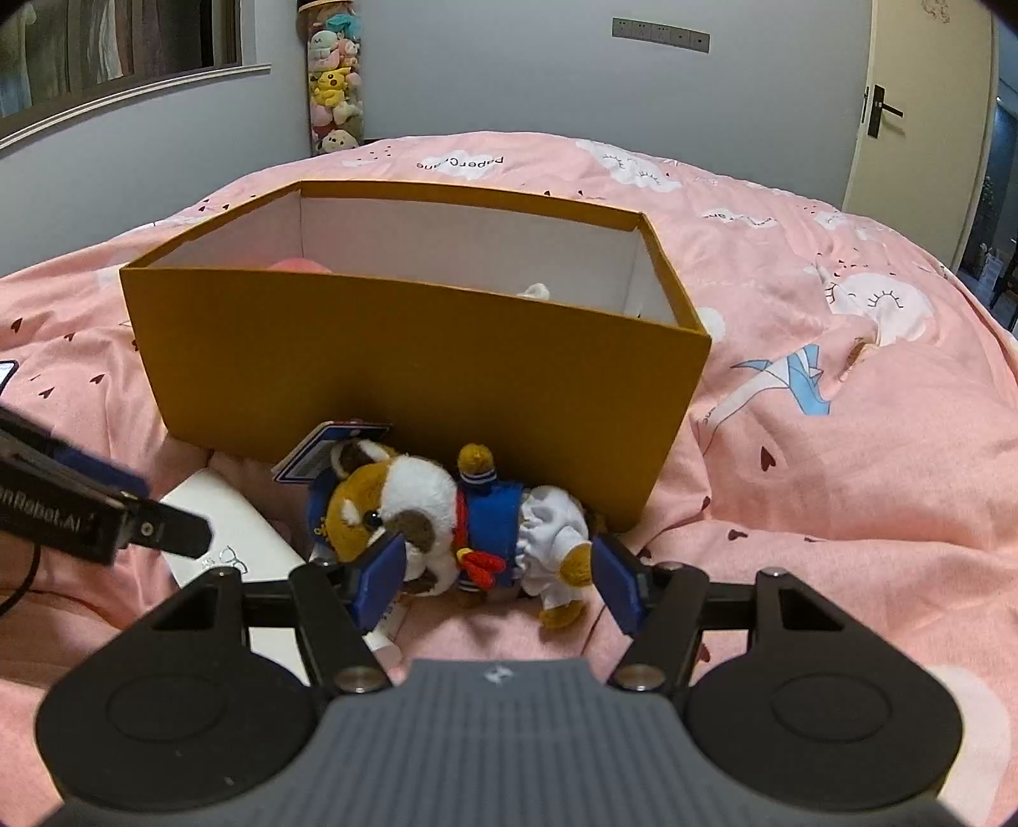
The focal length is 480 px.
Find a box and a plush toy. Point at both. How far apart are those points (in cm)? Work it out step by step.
Box: at (422, 337), depth ~ 19.5 cm
Plush toy: at (478, 532), depth ~ 19.5 cm
Gap across the image ~ 8.5 cm
Depth gap = 19.5 - 19.5 = 0.0 cm
Distance = sqrt(gap across the image**2 + depth gap**2) = sqrt(8.5**2 + 0.0**2) = 8.5 cm
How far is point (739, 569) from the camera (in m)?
0.187
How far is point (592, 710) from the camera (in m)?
0.050
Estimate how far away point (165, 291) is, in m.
0.196
